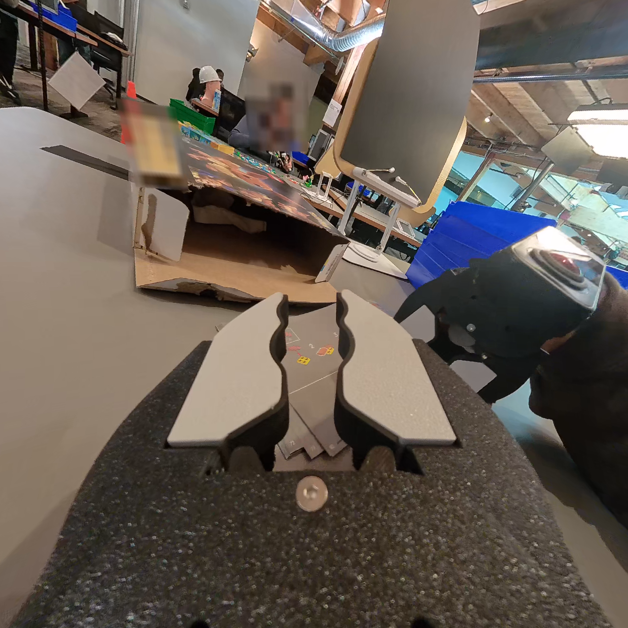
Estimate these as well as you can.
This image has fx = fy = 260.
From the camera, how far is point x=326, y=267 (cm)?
38.4 centimetres or so.
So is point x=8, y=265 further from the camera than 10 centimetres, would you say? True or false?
true
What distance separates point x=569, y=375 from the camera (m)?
The camera is 0.255 metres from point x=569, y=375.
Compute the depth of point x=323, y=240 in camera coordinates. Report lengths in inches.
Point x=323, y=240 sits about 16.5 inches away.
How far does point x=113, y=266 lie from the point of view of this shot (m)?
Estimated at 0.236 metres.
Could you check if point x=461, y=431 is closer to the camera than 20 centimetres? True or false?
true
